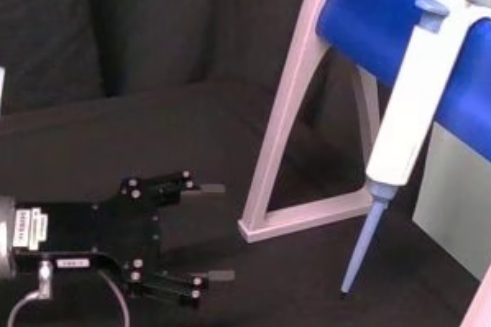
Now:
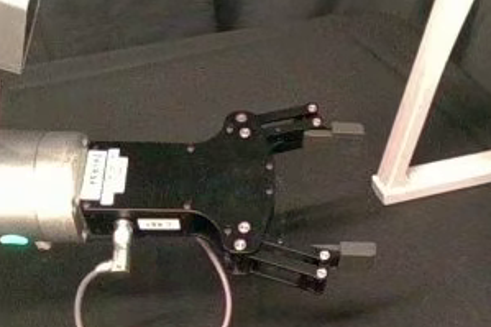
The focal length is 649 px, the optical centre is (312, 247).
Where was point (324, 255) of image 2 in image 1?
[197, 281]
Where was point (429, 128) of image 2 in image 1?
[282, 181]
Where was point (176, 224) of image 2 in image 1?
[86, 262]
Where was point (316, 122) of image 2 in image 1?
[189, 184]
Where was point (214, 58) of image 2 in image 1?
[103, 120]
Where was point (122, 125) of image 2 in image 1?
[27, 179]
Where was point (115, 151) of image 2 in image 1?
[37, 210]
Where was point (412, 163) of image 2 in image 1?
[269, 209]
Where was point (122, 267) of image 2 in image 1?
[47, 295]
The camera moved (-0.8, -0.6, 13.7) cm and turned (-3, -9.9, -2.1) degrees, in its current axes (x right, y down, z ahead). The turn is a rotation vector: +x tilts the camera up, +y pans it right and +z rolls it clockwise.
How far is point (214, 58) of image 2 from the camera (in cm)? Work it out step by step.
Match in image 1: (103, 120)
Lens distortion: small
With the camera's turn undone = (103, 120) rotated by (3, 9.9, 2.1) degrees = (225, 85)
Disparity in y = 85 - 58 = 27 px
Pixels from centre = 85 - 247 = -162 px
Depth = (focal length * move down - pixels from centre * move ahead) / disparity = (649 * (-0.6) - (-162) * 13.7) / 27 = (-389.4 - (-2219.4)) / 27 = 1830 / 27 = 67.8 cm
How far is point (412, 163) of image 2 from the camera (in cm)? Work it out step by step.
Match in image 1: (269, 209)
Lens distortion: small
With the camera's turn undone = (269, 209) rotated by (3, 9.9, 2.1) degrees = (384, 175)
Disparity in x = 384 - 412 = -28 px
Pixels from centre = 384 - 312 = 72 px
Depth = (focal length * move right - pixels from centre * move ahead) / disparity = (649 * (-0.8) - 72 * 13.7) / (-28) = (-519.2 - 986.4) / (-28) = -1505.6 / (-28) = 53.8 cm
